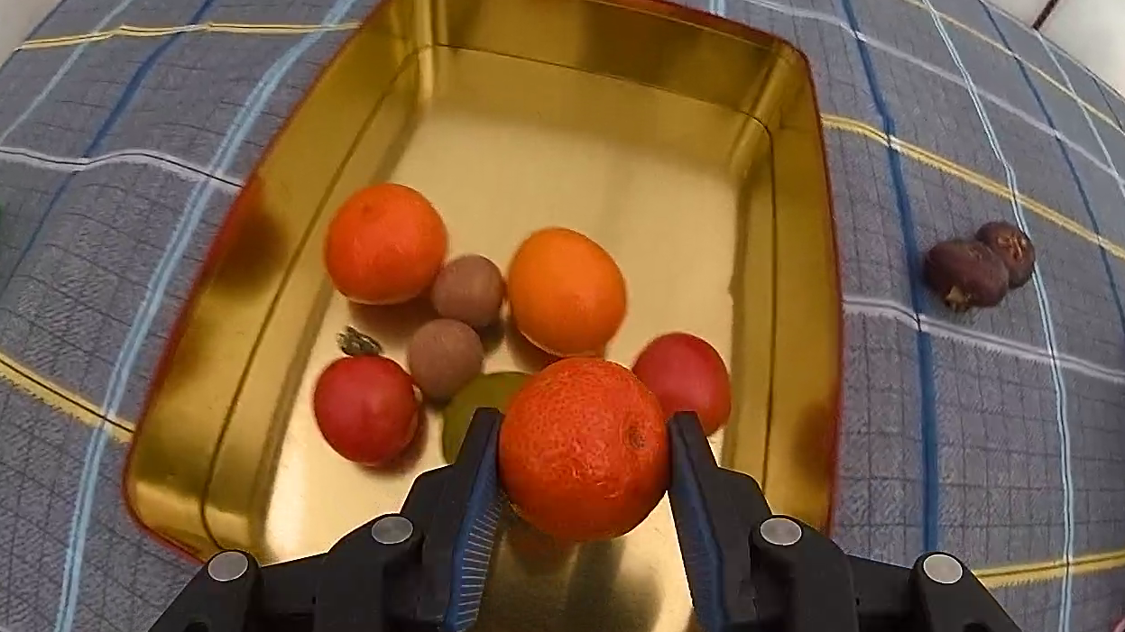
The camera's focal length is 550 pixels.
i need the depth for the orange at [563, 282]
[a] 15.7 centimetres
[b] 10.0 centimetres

a

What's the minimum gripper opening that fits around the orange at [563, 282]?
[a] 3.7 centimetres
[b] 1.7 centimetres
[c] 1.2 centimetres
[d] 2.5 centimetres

a

